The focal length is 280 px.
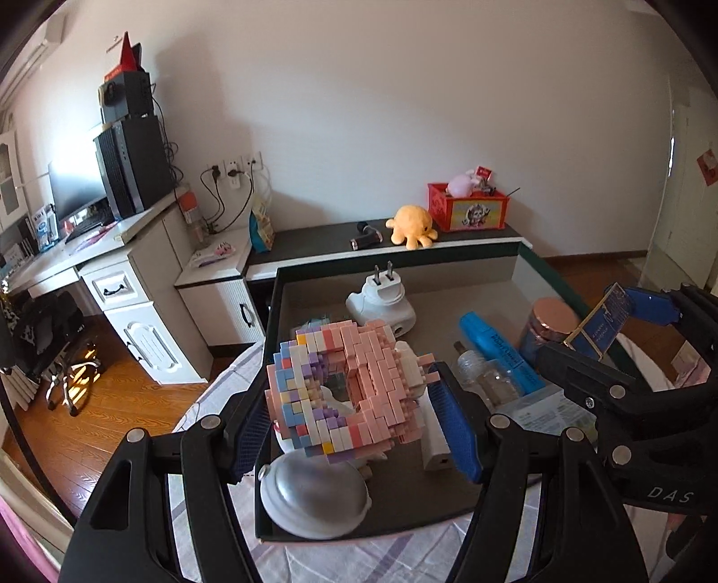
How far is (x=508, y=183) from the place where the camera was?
4.012ft

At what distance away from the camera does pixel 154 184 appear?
822 millimetres

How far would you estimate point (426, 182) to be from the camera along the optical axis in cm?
119.8

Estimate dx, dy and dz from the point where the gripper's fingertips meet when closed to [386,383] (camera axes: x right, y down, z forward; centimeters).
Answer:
(1.2, -0.5, -4.0)

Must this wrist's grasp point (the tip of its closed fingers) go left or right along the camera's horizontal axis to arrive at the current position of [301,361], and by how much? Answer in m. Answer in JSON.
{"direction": "left", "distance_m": 0.017}

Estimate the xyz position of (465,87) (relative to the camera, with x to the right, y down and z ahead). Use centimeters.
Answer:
(51.8, -95.5, 92.4)

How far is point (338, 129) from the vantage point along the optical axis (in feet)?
3.34

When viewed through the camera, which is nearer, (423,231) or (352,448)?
(352,448)

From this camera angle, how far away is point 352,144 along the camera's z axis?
3.492ft

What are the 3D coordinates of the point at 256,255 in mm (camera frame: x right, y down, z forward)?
(-393, -160, 1079)

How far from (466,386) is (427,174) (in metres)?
1.20

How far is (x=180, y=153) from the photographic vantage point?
0.95m

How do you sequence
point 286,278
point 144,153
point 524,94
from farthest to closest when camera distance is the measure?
point 524,94
point 144,153
point 286,278

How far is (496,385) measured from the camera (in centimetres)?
18.5

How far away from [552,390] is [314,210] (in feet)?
3.96

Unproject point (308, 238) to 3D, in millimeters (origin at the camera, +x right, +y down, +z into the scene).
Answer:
(-186, -241, 1159)

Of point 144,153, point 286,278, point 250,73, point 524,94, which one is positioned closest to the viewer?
point 286,278

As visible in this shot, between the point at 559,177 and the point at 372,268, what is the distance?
1685 millimetres

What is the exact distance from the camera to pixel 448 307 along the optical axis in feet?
0.93

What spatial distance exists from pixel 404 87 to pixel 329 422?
1.28 m

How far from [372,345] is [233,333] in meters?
1.15

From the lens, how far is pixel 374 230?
1079mm

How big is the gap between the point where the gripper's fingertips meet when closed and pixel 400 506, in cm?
10.4

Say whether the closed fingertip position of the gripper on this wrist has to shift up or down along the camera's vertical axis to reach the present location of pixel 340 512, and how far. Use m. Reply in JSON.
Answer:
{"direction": "down", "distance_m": 0.049}

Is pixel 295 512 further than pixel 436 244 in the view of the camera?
No

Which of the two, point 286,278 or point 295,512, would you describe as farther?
point 286,278

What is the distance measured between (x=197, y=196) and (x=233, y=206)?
0.19 metres
